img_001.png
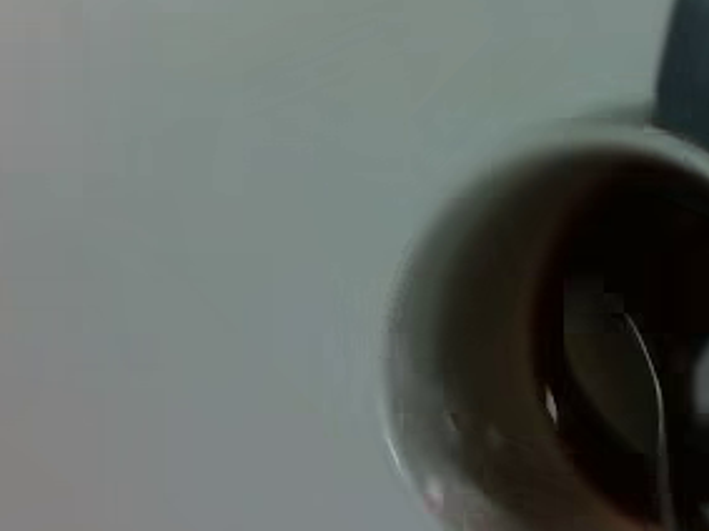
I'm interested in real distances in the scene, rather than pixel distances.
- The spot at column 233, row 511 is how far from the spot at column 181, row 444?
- I'd say 22 mm.
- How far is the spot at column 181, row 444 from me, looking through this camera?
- Maybe 384 mm.
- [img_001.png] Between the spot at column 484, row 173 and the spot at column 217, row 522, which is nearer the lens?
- It's the spot at column 484, row 173.
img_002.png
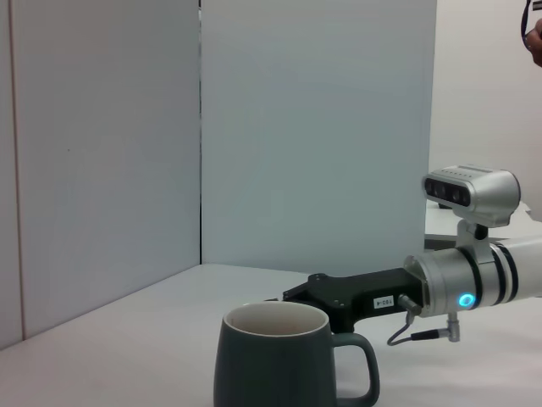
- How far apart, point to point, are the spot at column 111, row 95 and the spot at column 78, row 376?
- Close to 350 mm.
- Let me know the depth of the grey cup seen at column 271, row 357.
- Maybe 323 mm.
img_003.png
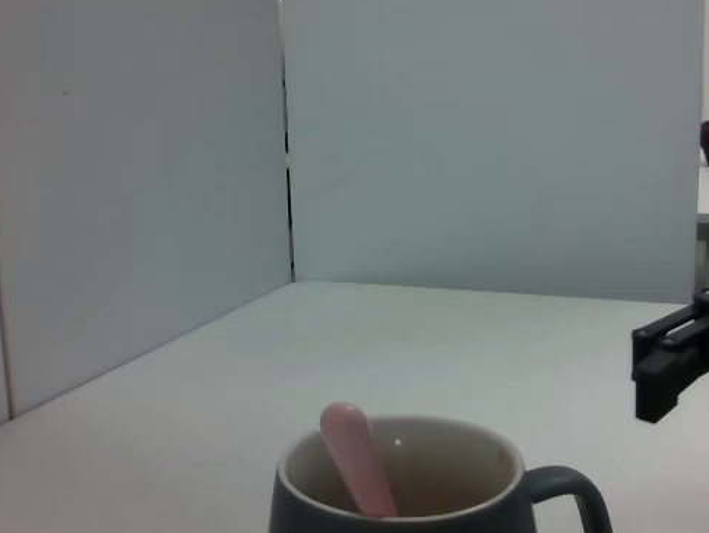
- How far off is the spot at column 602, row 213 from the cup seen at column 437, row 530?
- About 623 mm, straight-line.
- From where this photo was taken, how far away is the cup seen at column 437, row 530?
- The camera is 243 mm from the cup seen at column 437, row 530.
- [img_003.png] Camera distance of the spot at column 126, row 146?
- Roughly 654 mm from the viewpoint.
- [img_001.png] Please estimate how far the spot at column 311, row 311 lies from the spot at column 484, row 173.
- Looks like 114 mm.
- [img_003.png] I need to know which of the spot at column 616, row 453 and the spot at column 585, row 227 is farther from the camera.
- Probably the spot at column 585, row 227.
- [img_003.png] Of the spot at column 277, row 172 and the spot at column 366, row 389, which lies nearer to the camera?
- The spot at column 366, row 389 is closest.
